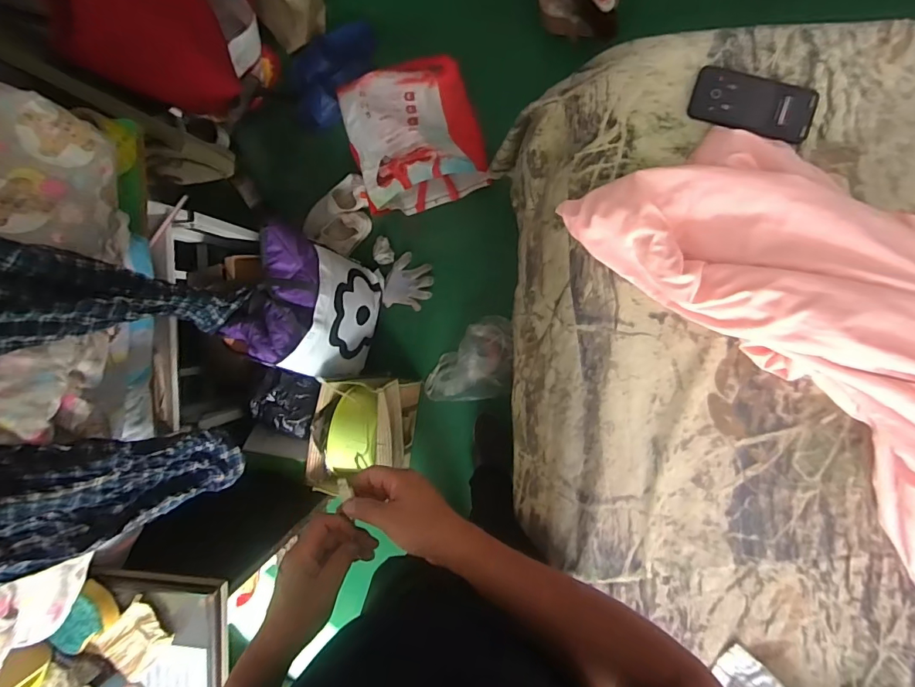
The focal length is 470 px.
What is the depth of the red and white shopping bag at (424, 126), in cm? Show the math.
Edges: (391, 66), (435, 207)
Physical span ≈ 42.1 cm
Span in the image = √((435 − 391)² + (207 − 66)²) = 148 px
Distance = focal length × physical span ÷ span in the image = 470 × 42.1 ÷ 148 = 133.7 cm
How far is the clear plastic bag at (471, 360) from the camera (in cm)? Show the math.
Edges: (425, 379), (511, 379)
Physical span ≈ 25.7 cm
Span in the image = 511 − 425 = 86 px
Distance = focal length × physical span ÷ span in the image = 470 × 25.7 ÷ 86 = 140.5 cm
